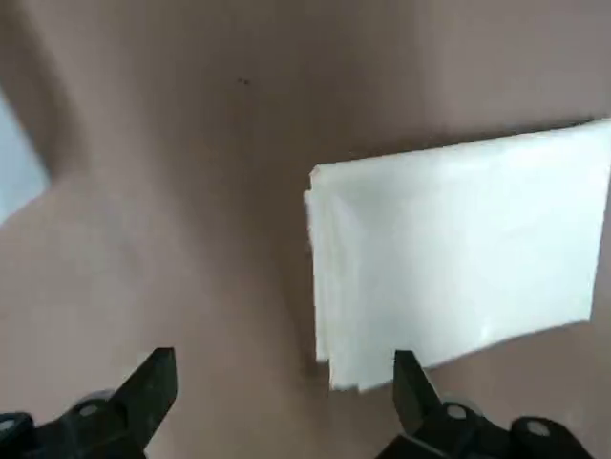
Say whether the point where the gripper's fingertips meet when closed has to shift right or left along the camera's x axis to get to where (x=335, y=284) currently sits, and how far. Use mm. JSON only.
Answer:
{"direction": "right", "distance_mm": 37}

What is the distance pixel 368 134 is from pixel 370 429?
13.72 inches

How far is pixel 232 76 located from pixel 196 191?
10.0 cm

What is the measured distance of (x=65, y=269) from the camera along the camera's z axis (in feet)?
1.020

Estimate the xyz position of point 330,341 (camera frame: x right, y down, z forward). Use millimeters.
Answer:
(25, 113, 391)

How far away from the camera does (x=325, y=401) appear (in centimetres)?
42.0

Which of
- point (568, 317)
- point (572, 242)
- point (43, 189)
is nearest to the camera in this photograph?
point (43, 189)

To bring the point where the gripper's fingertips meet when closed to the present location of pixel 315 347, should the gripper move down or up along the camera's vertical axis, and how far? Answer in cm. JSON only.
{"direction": "down", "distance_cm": 7.0}

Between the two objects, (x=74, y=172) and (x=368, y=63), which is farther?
(x=368, y=63)

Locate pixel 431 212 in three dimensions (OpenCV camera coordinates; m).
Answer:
(0.128, -0.023, 0.379)

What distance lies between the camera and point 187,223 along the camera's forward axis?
0.327 m

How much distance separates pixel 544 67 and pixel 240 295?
1.261 feet

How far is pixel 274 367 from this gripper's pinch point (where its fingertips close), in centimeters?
25.2

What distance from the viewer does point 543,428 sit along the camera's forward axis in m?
0.088

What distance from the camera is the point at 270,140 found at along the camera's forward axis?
325 mm

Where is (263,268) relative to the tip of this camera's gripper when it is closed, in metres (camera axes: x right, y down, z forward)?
(-0.034, -0.019, 0.201)

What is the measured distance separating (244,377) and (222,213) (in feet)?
0.575

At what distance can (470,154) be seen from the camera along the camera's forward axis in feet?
1.220

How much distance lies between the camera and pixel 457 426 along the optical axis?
0.090 metres

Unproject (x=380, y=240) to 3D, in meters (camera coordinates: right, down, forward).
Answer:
(0.073, 0.006, 0.372)

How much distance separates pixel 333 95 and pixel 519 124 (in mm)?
209

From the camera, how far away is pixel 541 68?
0.375 m

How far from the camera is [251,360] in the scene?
1.250 feet

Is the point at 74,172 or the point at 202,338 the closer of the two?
the point at 74,172

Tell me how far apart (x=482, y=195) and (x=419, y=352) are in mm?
189

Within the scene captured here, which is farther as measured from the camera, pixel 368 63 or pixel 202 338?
pixel 202 338

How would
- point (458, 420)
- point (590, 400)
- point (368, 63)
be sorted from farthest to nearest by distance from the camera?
point (590, 400), point (368, 63), point (458, 420)
